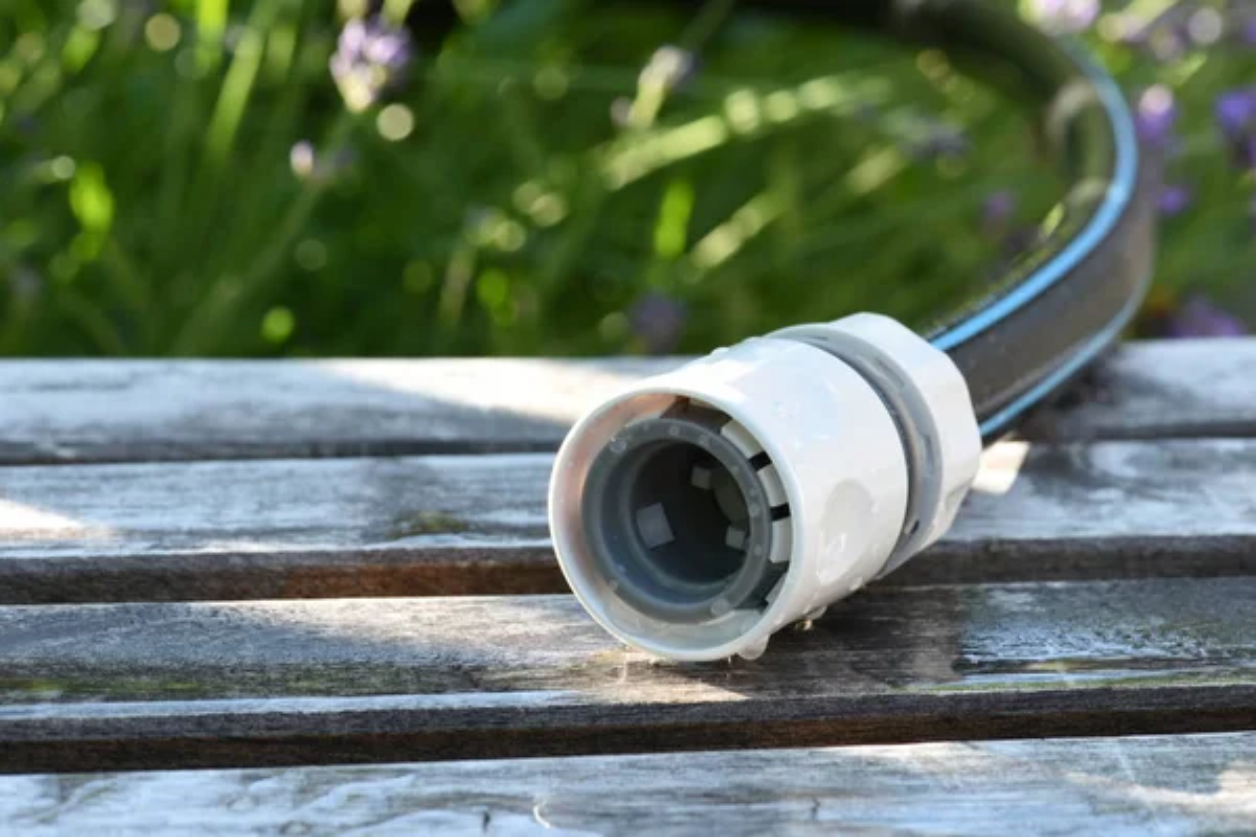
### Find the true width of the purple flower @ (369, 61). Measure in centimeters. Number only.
2.0

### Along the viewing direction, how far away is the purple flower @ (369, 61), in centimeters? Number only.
55.0

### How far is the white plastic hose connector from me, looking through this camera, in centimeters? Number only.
32.2

